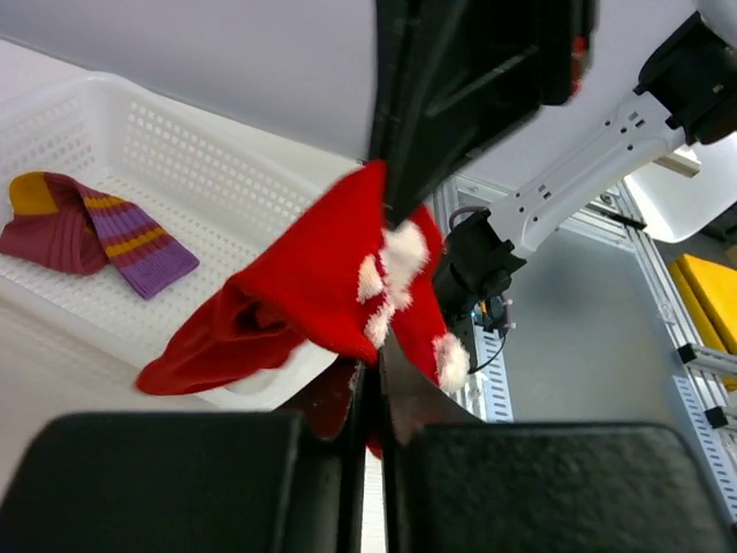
Of the spot at pixel (305, 248) and the spot at pixel (153, 320), the one farther from the camera is the spot at pixel (153, 320).
Of the spot at pixel (115, 125) and the spot at pixel (488, 512), the one farther from the camera is the spot at pixel (115, 125).
Of the spot at pixel (485, 232) and the spot at pixel (709, 282), the one farther from the camera is the spot at pixel (709, 282).
The distance from the spot at pixel (709, 282) to the spot at pixel (305, 248) is 186.7 centimetres.
The direct distance between the spot at pixel (153, 320) and the spot at pixel (485, 232) works out to 36.4 centimetres.
